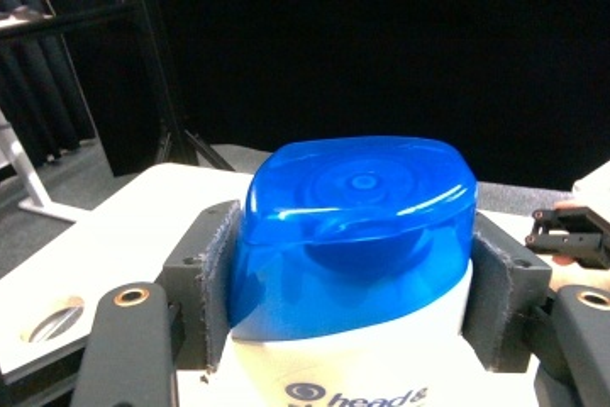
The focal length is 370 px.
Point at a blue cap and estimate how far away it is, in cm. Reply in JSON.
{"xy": [356, 236], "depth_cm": 6.6}
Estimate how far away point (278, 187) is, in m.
0.076
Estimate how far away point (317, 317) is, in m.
0.071
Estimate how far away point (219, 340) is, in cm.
7.8
